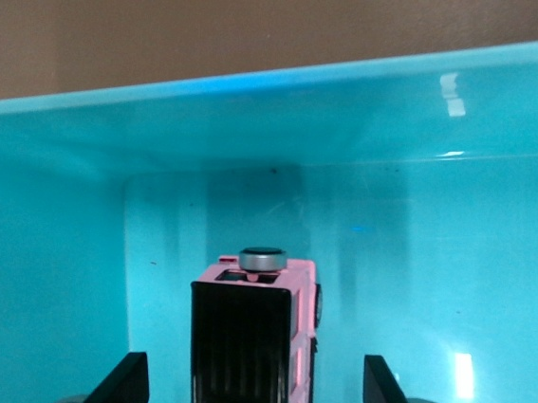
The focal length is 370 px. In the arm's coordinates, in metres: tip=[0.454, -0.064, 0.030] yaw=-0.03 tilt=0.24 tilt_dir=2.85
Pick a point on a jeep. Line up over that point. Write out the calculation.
Jeep: at (252, 371)
Where the gripper would land: (259, 362)
Gap right in the image: about 0.003 m
Gap up in the image: about 0.004 m
Image right, in the arm's axes = (cos(yaw), sin(yaw)) = (cos(-0.03), sin(-0.03)) = (1.000, -0.030)
Image up, in the arm's axes = (-sin(yaw), cos(yaw)) = (0.030, 1.000)
Move = gap right * image right + gap up * image up = 0.003 * (1.000, -0.030) + 0.004 * (0.030, 1.000) = (0.003, 0.004) m
Goal = tip + move = (0.454, -0.064) + (0.003, 0.004) = (0.457, -0.060) m
Length of the move = sqrt(0.003^2 + 0.004^2) = 0.005 m
Lined up before moving (within 0.02 m)? 0.005 < 0.02, so yes
